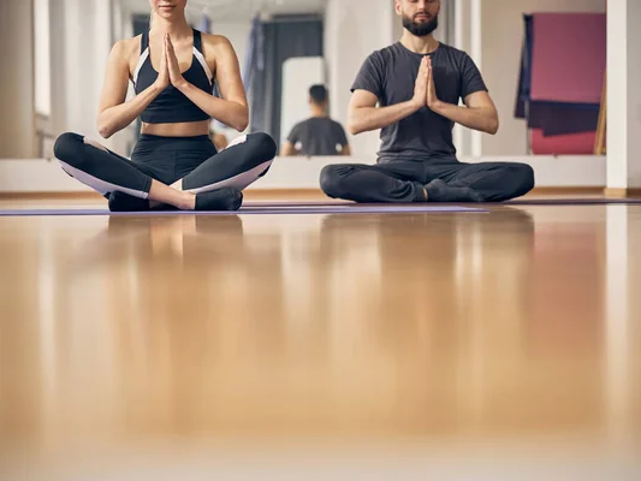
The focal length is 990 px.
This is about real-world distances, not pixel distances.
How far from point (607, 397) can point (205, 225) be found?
69.5 inches

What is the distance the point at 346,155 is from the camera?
6.27 m

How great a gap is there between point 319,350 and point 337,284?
14.4 inches

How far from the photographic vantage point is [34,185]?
21.0ft

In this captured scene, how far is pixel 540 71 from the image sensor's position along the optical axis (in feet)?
21.2

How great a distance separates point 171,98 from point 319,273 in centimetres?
218

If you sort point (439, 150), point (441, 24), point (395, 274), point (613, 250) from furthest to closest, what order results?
point (441, 24), point (439, 150), point (613, 250), point (395, 274)

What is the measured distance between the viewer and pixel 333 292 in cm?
83

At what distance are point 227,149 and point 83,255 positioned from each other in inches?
65.8

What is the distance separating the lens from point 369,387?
1.45 feet

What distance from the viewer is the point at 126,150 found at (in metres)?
5.99

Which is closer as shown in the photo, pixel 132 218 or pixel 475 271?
pixel 475 271

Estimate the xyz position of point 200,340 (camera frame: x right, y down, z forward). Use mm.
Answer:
(-70, 59, 578)

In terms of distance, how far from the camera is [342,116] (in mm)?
6096

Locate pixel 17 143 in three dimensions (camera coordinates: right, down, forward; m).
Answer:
(-1.95, -0.62, 6.39)

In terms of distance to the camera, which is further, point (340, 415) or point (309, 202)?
point (309, 202)

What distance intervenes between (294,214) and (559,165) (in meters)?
4.03

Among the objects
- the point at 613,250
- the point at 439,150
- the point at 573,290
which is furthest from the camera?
the point at 439,150

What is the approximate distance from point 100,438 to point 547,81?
6.42 m

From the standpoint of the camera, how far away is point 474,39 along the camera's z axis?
628 centimetres

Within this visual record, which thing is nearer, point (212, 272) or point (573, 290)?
point (573, 290)

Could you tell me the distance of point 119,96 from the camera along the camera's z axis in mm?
3088

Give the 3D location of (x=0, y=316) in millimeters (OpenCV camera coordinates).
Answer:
(-227, 54, 705)
